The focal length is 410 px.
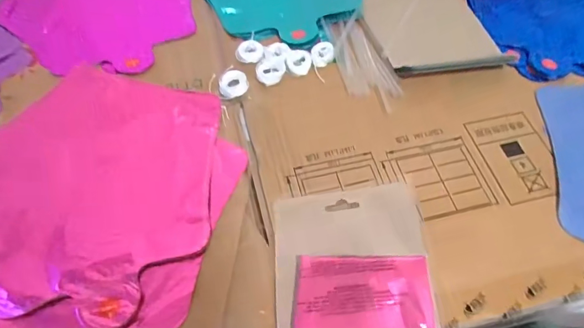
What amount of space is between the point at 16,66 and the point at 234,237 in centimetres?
31.7

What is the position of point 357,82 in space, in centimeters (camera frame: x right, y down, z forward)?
(6.7, -8.3, 42.1)

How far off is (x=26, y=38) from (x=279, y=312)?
42.7 centimetres

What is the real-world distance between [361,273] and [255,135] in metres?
0.165

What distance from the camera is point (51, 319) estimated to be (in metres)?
0.292

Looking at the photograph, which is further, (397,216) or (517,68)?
(517,68)

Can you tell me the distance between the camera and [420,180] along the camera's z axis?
36.5 centimetres

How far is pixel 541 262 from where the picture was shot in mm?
326

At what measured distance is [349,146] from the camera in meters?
0.385

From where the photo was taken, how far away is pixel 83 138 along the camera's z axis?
0.390 meters

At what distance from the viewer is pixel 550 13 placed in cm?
49.2

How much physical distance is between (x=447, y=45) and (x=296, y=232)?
0.278m

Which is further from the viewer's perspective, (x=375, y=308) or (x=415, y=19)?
(x=415, y=19)

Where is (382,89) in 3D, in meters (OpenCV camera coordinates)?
(0.091, -0.075, 0.415)

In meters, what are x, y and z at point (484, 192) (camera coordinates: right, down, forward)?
(0.167, 0.025, 0.358)

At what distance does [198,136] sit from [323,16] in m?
0.210

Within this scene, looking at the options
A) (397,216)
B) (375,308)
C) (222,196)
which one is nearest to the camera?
(375,308)

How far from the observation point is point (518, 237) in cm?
33.8

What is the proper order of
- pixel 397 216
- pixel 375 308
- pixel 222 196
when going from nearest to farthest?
pixel 375 308, pixel 397 216, pixel 222 196

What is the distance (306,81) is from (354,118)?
0.067 meters

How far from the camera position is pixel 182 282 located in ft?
1.015

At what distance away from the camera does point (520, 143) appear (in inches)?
15.25

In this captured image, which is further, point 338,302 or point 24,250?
point 24,250
